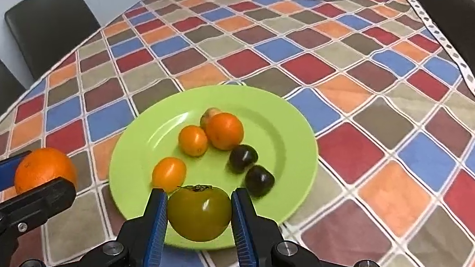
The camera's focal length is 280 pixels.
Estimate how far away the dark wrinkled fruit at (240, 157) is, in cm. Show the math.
True size ≈ 2.9 cm
Edges: (229, 166), (253, 148)
Size in the image = √((253 − 229)² + (166 − 148)²) = 30 px
Distance from the camera = focal length × true size ÷ size in the image = 280 × 2.9 ÷ 30 = 27.1 cm
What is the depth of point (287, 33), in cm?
50.1
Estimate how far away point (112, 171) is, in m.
0.283
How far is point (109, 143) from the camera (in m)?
0.348
